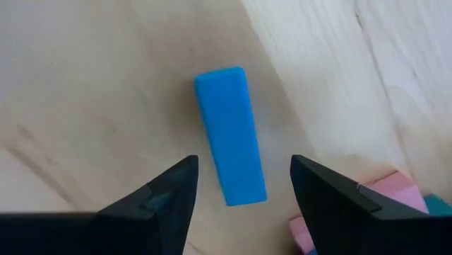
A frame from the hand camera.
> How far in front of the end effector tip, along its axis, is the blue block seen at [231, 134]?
1.1 cm.
